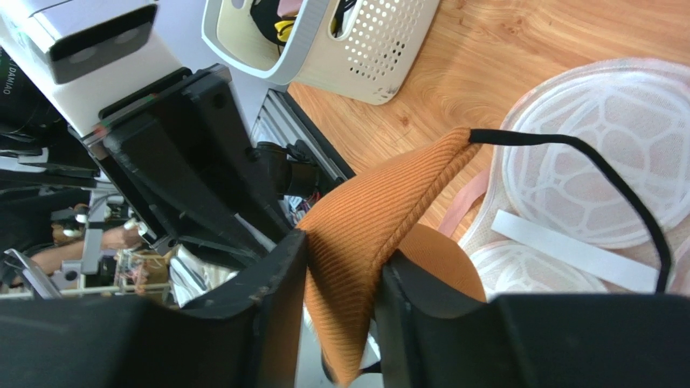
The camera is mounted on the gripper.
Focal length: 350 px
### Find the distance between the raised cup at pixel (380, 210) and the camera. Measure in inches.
Close to 4.5 inches.

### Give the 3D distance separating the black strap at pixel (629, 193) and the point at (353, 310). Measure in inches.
Somewhere around 11.7 inches.

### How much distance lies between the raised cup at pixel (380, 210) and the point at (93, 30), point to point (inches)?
Looks like 4.7 inches.

